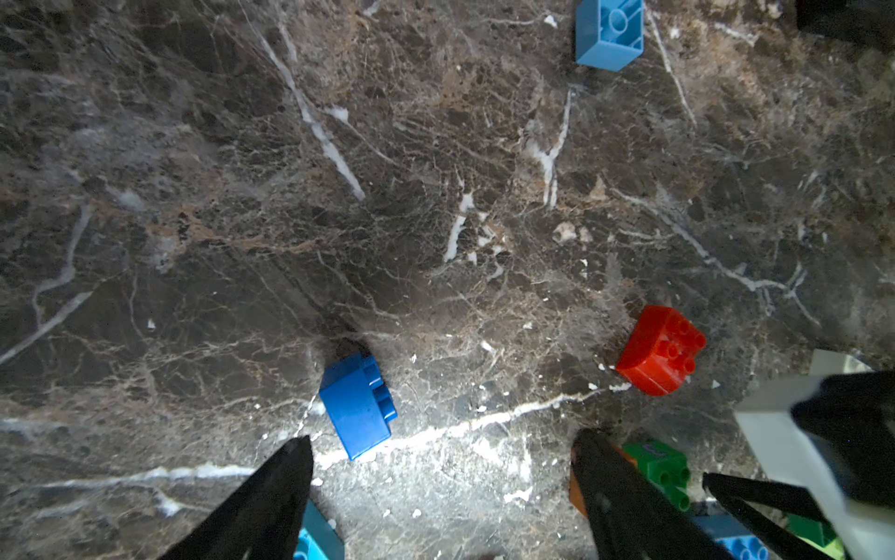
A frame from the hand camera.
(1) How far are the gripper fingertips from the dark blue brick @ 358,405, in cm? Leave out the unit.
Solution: 5.1
